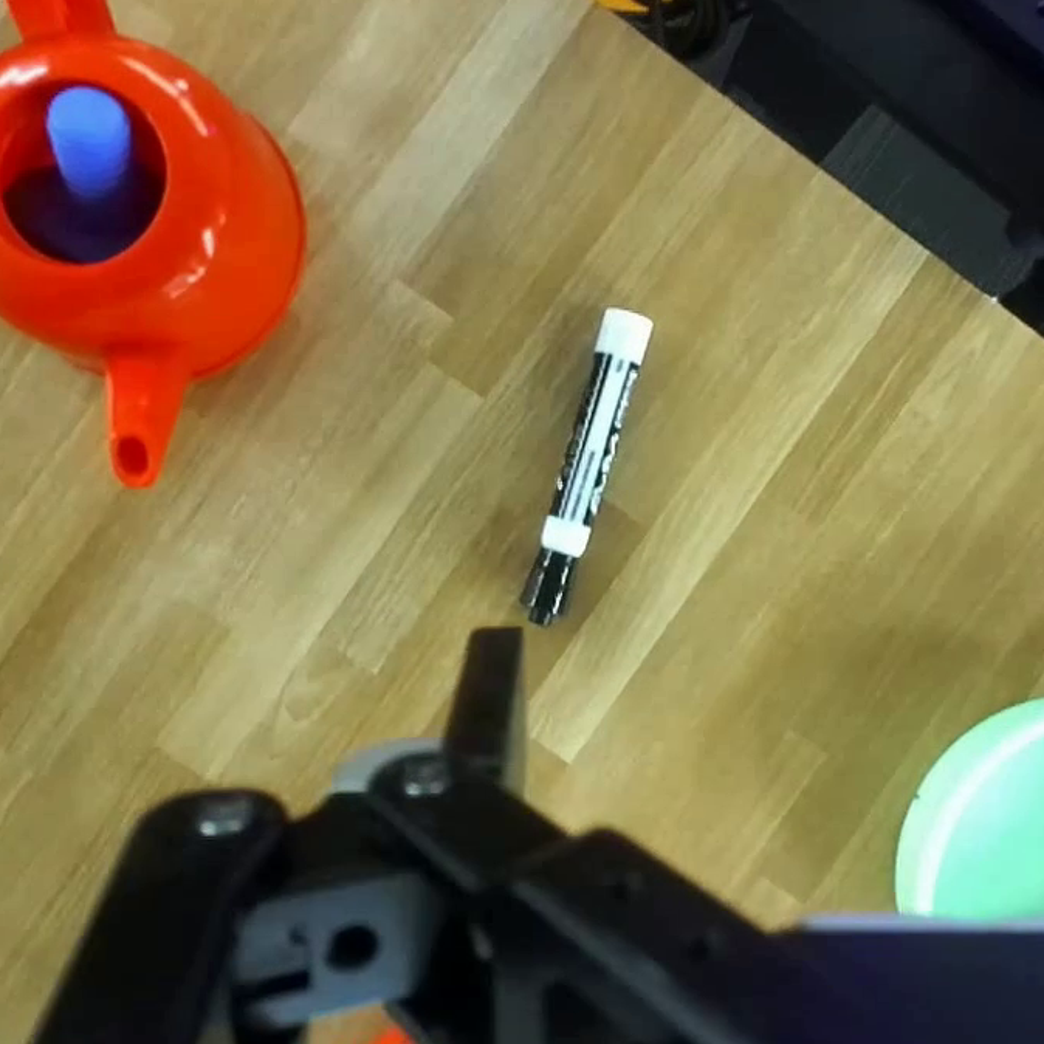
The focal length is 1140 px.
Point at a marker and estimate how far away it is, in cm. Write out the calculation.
Pixel: (584, 459)
Endpoints: (541, 624), (630, 311)
Span in the image = √((630 − 541)² + (624 − 311)²) = 325 px
Physical span ≈ 12.1 cm
Distance from the camera = focal length × physical span ÷ span in the image = 1140 × 12.1 ÷ 325 = 42.4 cm
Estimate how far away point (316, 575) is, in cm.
43.6
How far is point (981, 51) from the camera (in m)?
0.436
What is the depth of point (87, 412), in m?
0.429
